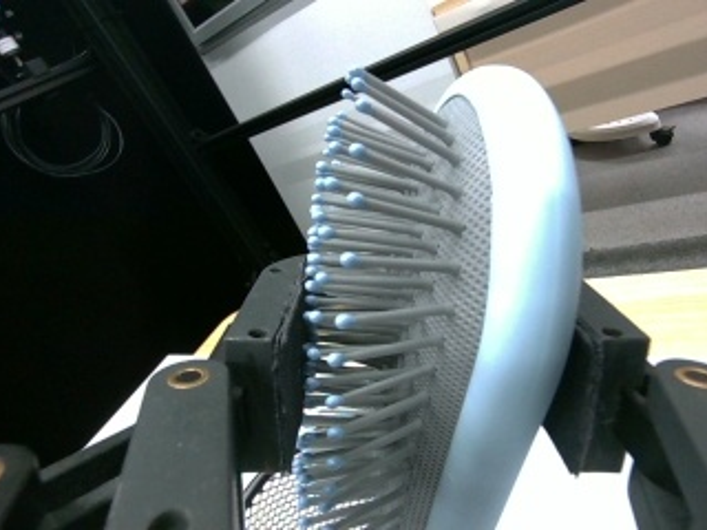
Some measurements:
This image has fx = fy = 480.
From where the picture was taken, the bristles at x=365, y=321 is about 8.2cm away.
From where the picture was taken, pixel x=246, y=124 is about 124.0cm away.
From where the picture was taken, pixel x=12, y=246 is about 118.5cm away.
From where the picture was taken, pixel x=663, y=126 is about 153.1cm away.
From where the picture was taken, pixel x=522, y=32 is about 110.7cm away.
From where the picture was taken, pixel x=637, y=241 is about 125.2cm away.
